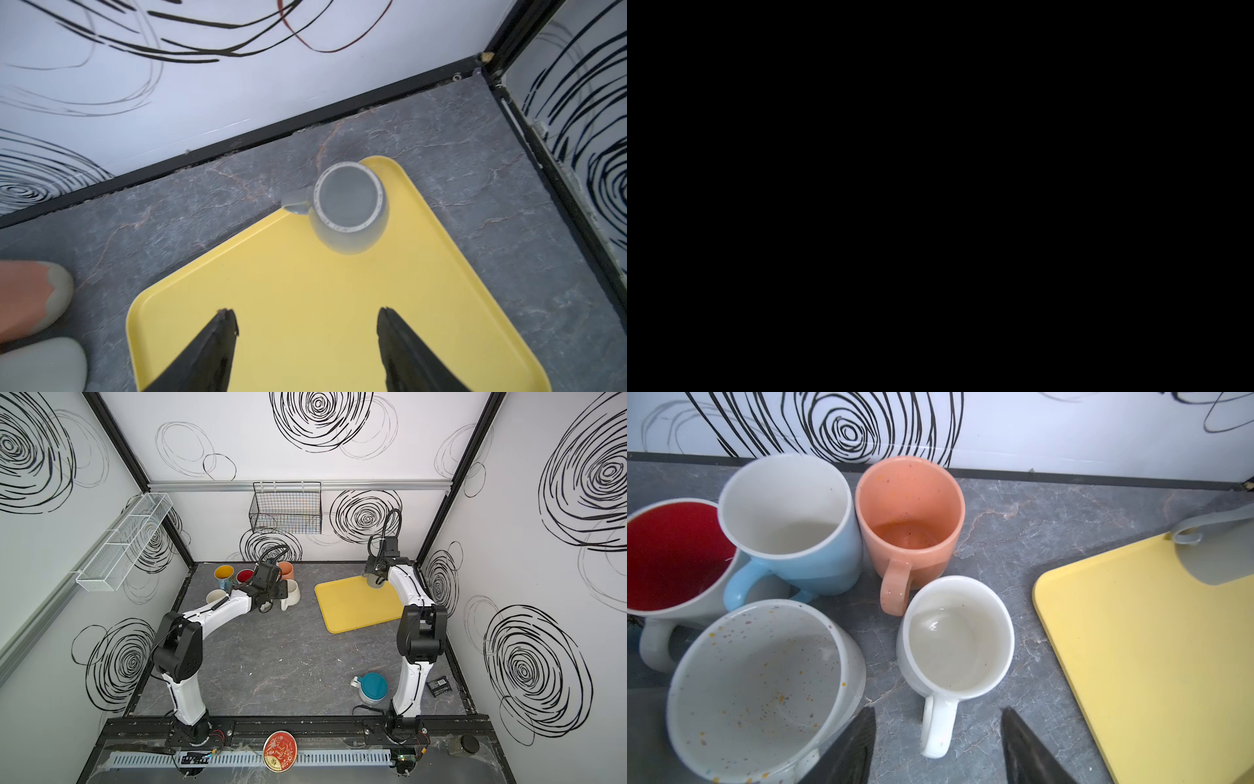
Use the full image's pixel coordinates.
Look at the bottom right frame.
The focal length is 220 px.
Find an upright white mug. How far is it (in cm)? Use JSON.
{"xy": [955, 642], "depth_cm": 23.9}
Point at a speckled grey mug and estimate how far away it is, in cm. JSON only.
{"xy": [763, 680], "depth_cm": 18.8}
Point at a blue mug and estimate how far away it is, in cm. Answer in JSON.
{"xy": [786, 507], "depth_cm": 18.2}
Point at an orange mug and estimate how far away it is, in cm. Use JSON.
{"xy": [910, 504], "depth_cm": 22.3}
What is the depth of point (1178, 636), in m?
0.278
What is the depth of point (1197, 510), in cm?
36.6
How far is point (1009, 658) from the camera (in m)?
0.153
